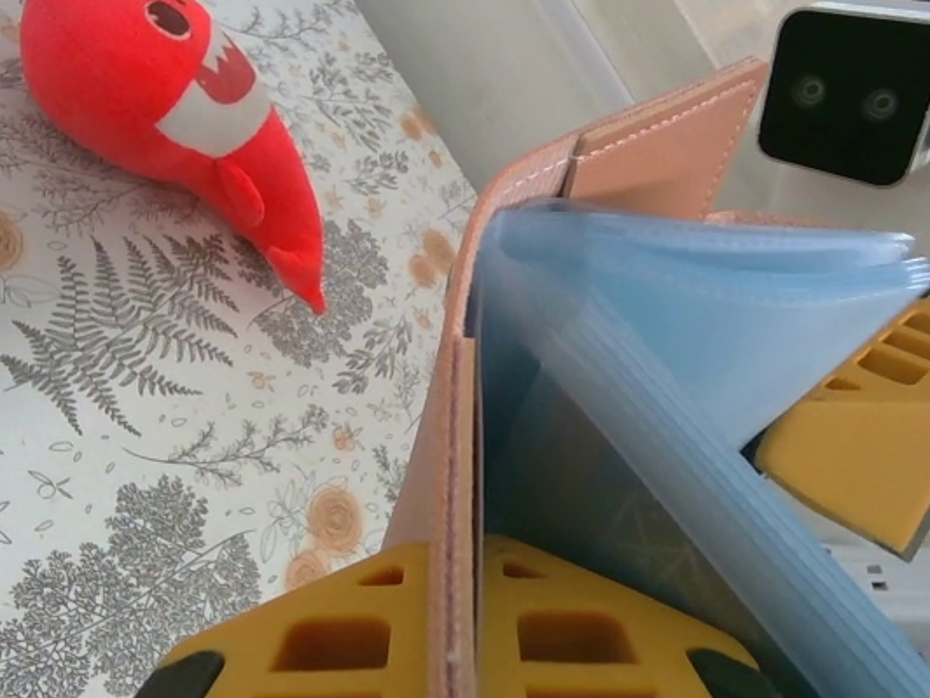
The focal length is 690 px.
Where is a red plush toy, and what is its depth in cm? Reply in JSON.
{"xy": [130, 67], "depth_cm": 32.5}
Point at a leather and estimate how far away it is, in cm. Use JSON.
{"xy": [651, 160], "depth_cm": 11.5}
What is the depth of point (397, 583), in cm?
7.8
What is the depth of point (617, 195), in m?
0.114
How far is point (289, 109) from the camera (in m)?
0.544
